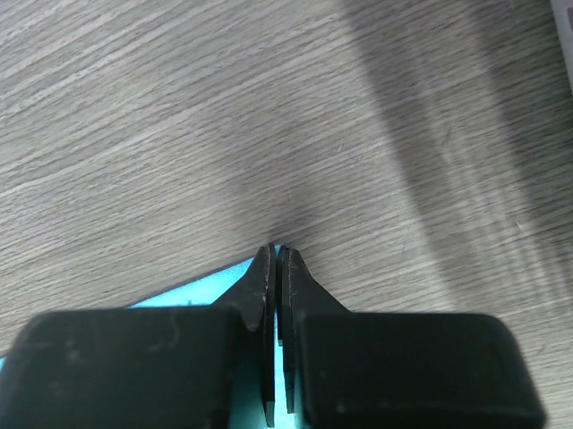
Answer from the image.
**Measure the straight-line distance from the surface at [467, 263] to the surface at [340, 363]. Tell me briefly.**
About 13.2 centimeters.

**What is the direct line distance between the surface at [189, 172] and the surface at [435, 268]? Tell me briefly.**
My estimate is 11.1 centimeters.

**What depth would a depth sensor at the camera report for the surface at [340, 363]? Tell me briefly.**
About 3.1 centimeters from the camera.

